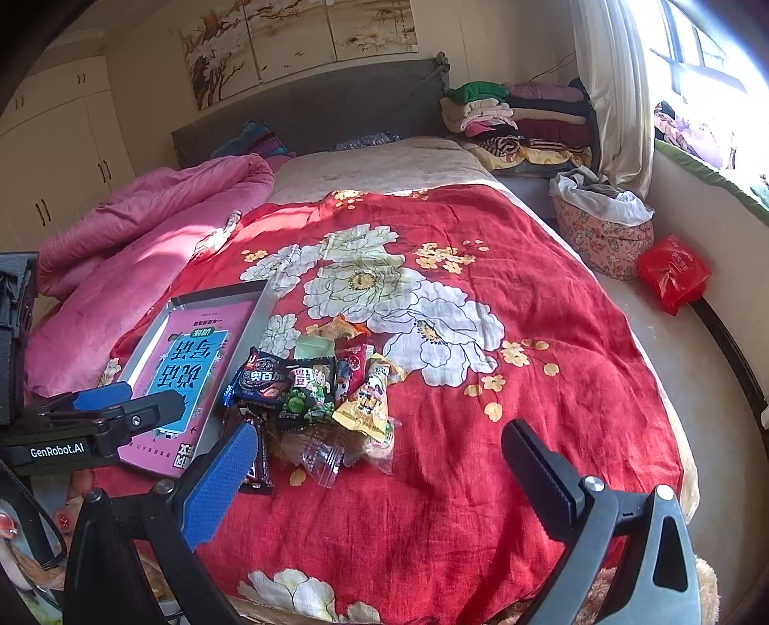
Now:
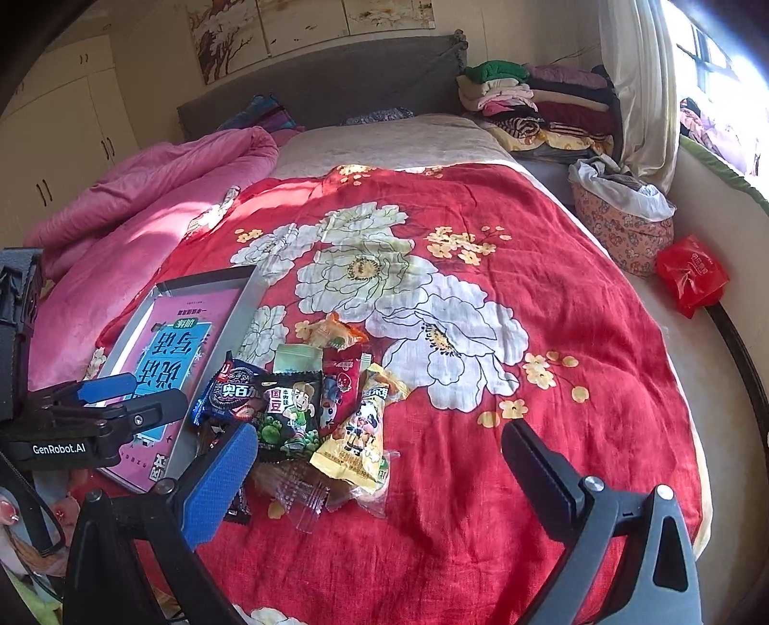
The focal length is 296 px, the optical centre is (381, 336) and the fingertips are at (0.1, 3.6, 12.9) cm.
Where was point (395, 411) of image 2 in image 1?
[395, 391]
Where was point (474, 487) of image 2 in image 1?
[465, 442]
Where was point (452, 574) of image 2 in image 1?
[453, 515]
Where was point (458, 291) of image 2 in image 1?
[443, 293]
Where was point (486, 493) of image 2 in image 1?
[475, 445]
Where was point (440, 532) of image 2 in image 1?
[440, 479]
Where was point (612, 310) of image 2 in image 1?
[577, 301]
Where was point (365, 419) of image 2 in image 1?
[373, 388]
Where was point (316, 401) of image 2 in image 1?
[331, 380]
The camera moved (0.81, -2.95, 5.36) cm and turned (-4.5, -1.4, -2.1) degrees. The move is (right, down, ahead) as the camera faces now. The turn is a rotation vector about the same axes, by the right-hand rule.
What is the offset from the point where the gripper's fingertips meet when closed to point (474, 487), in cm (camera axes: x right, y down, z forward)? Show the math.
In image 1: (465, 442)
Lens distortion: too large to triangulate
Depth by eye ≈ 16.7 cm
Right of the camera ≈ 6.1 cm
Down from the camera ≈ 9.8 cm
Offset = (right, down, depth) − fingertips = (6.1, 9.8, 16.7) − (0.1, 3.6, 12.9) = (6.0, 6.2, 3.8) cm
Would closing now pinch that exact spot? no
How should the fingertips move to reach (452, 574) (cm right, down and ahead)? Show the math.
In image 1: (453, 515)
Lens distortion: too large to triangulate
Depth by eye ≈ 13.2 cm
Right of the camera ≈ 4.3 cm
Down from the camera ≈ 14.4 cm
Offset = (right, down, depth) − fingertips = (4.3, 14.4, 13.2) − (0.1, 3.6, 12.9) = (4.2, 10.8, 0.3) cm
Would closing now pinch that exact spot? no
